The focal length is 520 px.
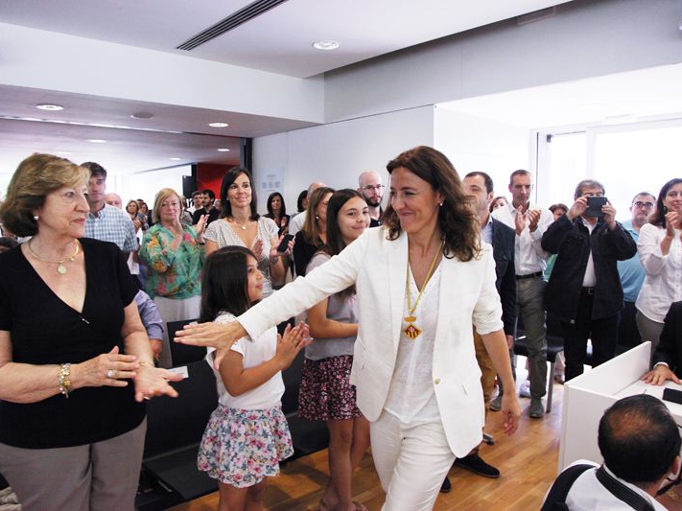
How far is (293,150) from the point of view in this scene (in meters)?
7.95

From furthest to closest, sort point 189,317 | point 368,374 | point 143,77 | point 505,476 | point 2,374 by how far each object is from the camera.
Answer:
point 143,77 > point 189,317 > point 505,476 > point 368,374 > point 2,374

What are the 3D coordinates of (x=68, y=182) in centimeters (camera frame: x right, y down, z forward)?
(-86, -23, 163)

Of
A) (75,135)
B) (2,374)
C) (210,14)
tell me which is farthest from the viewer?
(75,135)

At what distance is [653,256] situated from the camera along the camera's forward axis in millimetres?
3702

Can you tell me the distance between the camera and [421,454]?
5.57ft

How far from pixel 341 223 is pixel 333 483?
131cm

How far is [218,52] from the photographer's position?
5882mm

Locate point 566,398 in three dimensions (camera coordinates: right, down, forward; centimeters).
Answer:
(107, 68, 250)

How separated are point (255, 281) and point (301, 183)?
583 cm

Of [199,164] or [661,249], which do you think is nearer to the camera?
[661,249]

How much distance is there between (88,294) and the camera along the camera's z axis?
165 centimetres

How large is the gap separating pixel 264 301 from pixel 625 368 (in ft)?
6.80

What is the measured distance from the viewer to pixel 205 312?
214cm

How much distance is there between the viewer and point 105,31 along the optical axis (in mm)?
5096

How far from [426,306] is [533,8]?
4011mm

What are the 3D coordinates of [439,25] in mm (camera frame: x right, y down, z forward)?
(952, -2222, 5049)

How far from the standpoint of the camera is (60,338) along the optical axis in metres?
1.57

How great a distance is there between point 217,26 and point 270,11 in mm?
724

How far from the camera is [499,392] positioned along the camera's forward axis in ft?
14.9

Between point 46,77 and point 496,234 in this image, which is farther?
point 46,77

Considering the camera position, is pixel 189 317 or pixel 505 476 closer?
pixel 505 476

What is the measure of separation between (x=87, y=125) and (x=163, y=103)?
6.40ft
